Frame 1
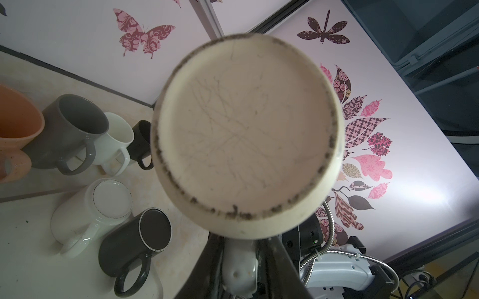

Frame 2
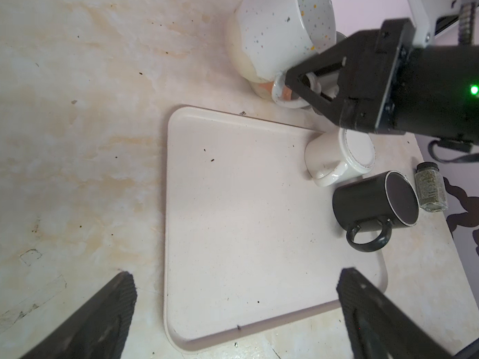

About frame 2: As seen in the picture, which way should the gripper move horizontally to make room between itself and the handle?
left

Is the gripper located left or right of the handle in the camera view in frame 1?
right

